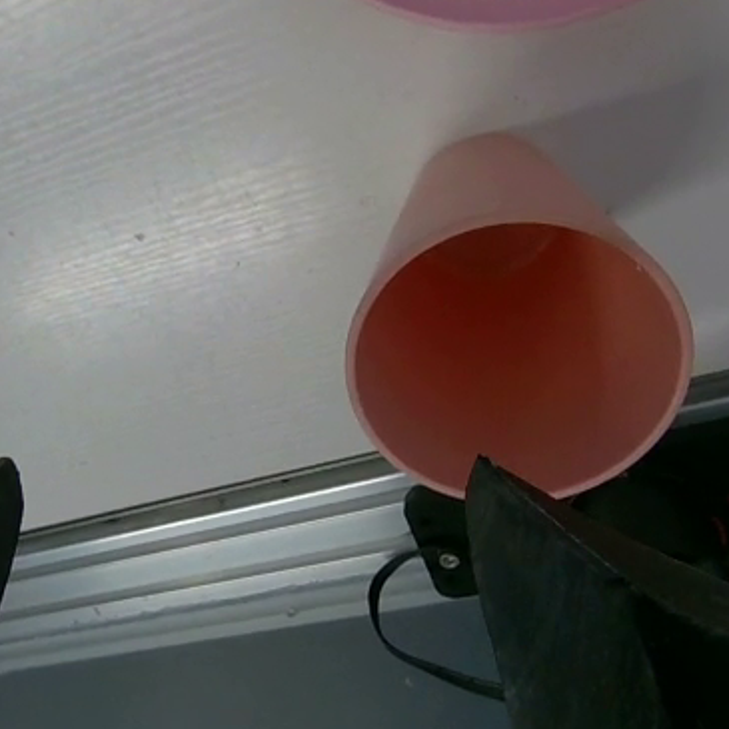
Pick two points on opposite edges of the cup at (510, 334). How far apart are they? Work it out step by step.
Real size ≈ 8.5 cm
Opposite edges: (393, 463), (614, 223)
Size in the image = √((614 - 393)² + (463 - 223)²) = 326 px
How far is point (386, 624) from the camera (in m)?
0.44
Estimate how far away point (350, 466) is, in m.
0.39
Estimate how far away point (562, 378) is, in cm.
25.1
